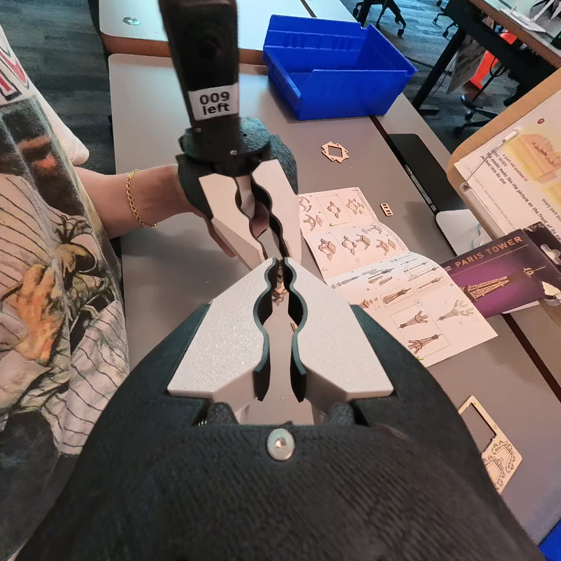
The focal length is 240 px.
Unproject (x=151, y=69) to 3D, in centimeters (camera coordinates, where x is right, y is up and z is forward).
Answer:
(-27.8, 45.6, 50.9)

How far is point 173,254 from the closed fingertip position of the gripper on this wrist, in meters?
0.246

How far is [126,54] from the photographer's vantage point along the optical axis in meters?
0.514

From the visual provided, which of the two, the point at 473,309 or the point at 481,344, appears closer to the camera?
the point at 473,309

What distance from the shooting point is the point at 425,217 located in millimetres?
483

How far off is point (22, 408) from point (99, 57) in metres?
2.434

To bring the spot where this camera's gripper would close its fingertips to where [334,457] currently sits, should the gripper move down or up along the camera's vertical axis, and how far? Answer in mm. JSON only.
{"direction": "down", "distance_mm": 50}

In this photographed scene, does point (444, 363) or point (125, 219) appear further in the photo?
point (444, 363)

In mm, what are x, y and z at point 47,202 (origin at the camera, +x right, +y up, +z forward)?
(-181, 61, 183)

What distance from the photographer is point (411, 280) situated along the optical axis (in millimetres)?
350

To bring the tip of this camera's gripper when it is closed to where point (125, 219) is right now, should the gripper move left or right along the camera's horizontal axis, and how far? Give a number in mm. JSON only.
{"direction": "left", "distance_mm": 183}

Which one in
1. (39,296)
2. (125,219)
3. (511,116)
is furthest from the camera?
(511,116)

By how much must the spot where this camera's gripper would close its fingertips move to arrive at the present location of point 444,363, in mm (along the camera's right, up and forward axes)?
(246, -138, 201)

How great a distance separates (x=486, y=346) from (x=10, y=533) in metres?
0.590

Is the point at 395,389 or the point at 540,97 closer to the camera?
the point at 395,389

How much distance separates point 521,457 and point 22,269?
576 mm

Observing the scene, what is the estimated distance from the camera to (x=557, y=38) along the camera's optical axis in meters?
1.140

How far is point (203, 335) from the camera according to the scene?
0.262ft

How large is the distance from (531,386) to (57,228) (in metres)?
0.632

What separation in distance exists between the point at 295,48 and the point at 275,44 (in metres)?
0.052

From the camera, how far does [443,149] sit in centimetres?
60.6

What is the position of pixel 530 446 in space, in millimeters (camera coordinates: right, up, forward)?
(345, -229, 324)

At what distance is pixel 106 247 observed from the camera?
26.4cm

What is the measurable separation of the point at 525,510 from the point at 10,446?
54.0 centimetres

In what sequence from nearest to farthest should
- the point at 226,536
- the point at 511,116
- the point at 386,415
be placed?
the point at 226,536 < the point at 386,415 < the point at 511,116

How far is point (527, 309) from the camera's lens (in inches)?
16.94

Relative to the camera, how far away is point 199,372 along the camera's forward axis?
0.223 ft
